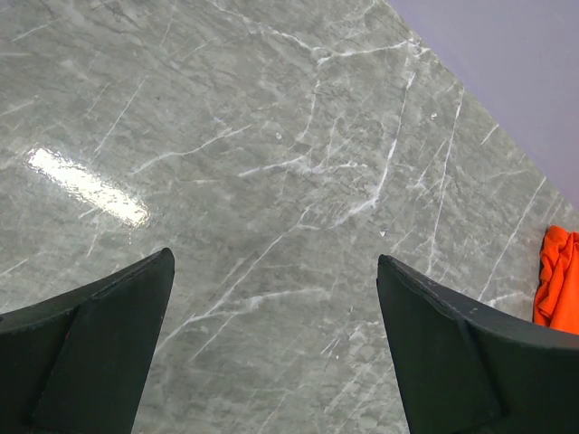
does the point at (490, 150) exceed 100 centimeters in distance from the camera
Return a boolean. False
Given the point at (507, 16) and the point at (110, 384), return the one farther from the camera. point at (507, 16)
Checking: how far is the point at (480, 333) from my camera right now in centimeters? Leave out the unit. 7.1
Does the point at (221, 405) lie beyond 16 centimeters of the camera? Return a boolean. True
How far from the camera would you say the point at (204, 56) is in centimeters? Leave out the unit. 35.9
How far off is the point at (322, 395) from whoever took this picture in centimeters? Leave out the unit. 38.6
